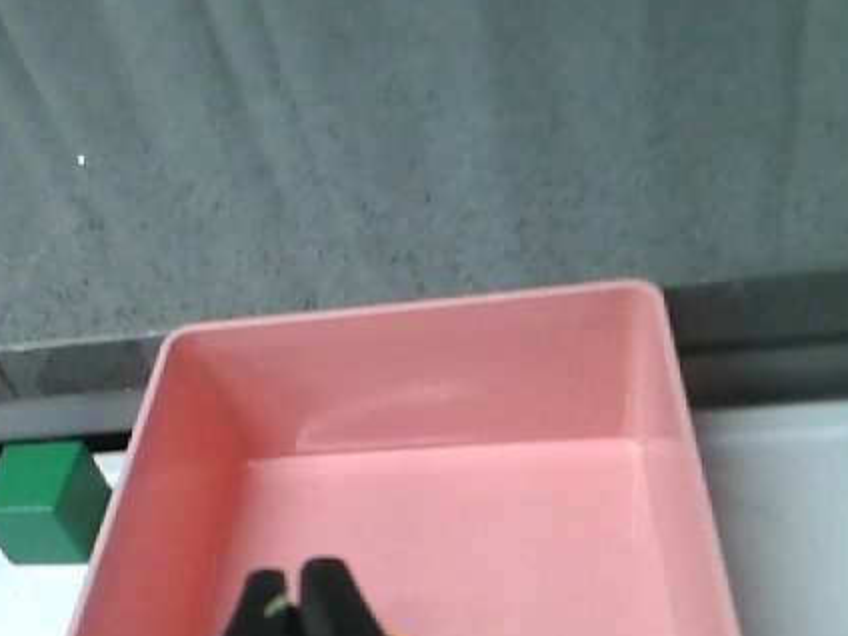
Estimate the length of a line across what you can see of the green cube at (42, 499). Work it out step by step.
Real size ≈ 6.5 cm
Edges: (42, 443), (42, 563)
Size in pixels = 563 − 443 = 120 px
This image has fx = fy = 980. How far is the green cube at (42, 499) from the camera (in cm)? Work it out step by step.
Distance = focal length × real size ÷ size in pixels = 980 × 6.5 ÷ 120 = 53.1 cm
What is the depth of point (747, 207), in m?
0.48
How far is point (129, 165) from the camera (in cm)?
66.3
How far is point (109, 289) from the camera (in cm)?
55.8
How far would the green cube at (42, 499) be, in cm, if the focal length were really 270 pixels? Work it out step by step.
Distance = focal length × real size ÷ size in pixels = 270 × 6.5 ÷ 120 = 14.6 cm
